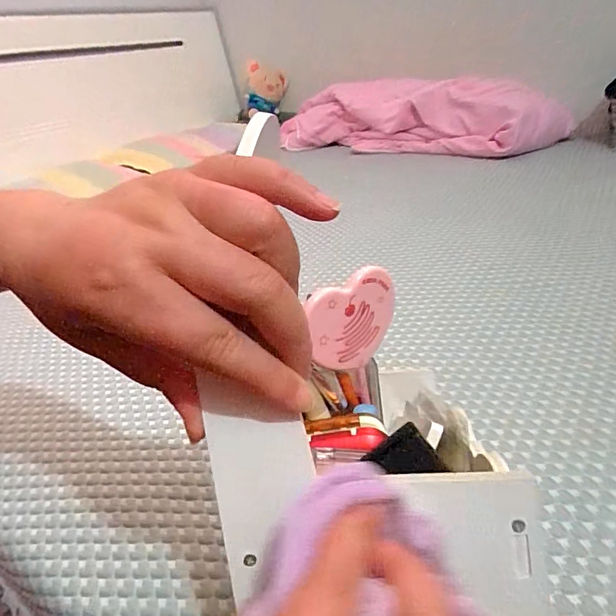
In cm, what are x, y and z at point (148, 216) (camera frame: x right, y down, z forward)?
(-5.9, -3.4, 16.4)

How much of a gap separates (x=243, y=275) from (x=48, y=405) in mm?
520

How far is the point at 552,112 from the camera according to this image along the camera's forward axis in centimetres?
136.7

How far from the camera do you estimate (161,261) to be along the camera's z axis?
156 millimetres

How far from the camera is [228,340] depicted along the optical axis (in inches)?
6.45

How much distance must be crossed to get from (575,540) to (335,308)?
27.7cm

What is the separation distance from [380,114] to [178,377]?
1.705m

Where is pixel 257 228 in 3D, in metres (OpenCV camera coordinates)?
(-0.019, -0.029, 0.163)

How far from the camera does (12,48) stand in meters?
1.593

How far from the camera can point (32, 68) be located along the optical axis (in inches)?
66.87

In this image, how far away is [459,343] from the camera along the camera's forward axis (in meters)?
0.573

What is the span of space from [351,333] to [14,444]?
1.479 feet

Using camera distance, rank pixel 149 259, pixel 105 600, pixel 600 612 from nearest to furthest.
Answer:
pixel 149 259 → pixel 600 612 → pixel 105 600

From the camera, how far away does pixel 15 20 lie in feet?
5.347

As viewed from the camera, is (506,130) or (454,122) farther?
(454,122)

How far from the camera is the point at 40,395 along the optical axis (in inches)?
22.78

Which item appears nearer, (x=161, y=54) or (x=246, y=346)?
(x=246, y=346)

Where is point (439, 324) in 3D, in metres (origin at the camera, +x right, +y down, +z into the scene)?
(0.181, 0.023, 0.611)

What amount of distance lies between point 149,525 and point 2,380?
36.7cm

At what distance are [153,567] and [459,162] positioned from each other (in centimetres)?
143.8

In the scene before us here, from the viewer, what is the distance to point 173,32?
76.32 inches

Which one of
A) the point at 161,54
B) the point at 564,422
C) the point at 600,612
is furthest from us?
the point at 161,54

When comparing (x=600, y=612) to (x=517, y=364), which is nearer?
(x=600, y=612)
